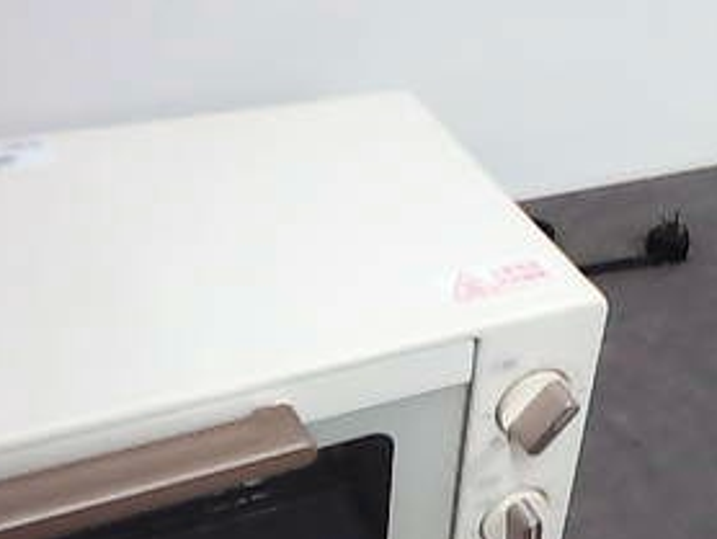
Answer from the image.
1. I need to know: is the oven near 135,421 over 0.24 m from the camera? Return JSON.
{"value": true}
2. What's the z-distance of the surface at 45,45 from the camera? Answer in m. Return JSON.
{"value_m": 0.754}
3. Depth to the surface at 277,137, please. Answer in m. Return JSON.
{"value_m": 0.593}
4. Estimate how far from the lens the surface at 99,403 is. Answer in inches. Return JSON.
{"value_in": 16.8}
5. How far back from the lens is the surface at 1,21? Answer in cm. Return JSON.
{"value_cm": 73.7}
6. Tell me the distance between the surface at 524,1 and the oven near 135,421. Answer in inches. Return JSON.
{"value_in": 21.1}
